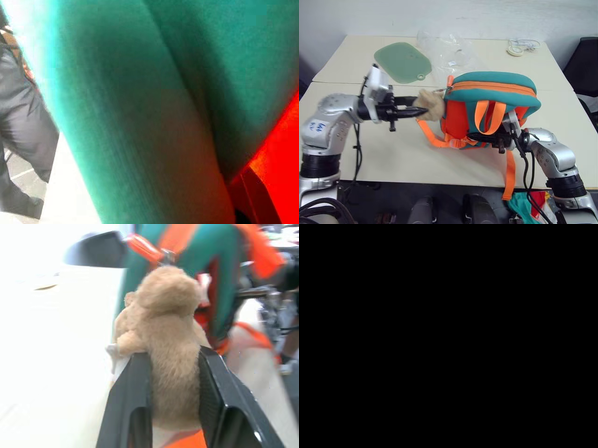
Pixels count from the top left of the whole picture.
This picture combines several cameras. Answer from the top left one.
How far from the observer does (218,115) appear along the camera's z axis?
0.192 feet

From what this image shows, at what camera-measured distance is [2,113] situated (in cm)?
69.6

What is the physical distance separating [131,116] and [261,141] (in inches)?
1.26

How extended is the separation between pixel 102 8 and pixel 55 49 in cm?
1.2

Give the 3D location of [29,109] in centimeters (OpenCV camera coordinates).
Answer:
(-33.8, -0.6, 74.0)

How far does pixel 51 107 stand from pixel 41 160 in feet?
2.770

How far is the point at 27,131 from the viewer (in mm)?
755

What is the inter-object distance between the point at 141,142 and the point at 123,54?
0.018 metres

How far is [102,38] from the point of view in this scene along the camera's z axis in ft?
0.167

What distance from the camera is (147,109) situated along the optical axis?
5.3cm

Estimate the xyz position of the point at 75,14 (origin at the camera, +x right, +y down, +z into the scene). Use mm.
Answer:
(-14, -19, 50)

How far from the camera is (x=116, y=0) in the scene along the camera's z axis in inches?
2.04

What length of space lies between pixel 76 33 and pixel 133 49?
0.036ft

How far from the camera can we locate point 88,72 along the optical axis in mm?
51

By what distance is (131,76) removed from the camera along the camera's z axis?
0.052 meters

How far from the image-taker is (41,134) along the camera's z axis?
78.2cm

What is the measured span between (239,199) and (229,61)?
33 millimetres

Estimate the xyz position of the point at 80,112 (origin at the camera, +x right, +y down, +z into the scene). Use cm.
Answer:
(-1.4, 0.0, 5.2)
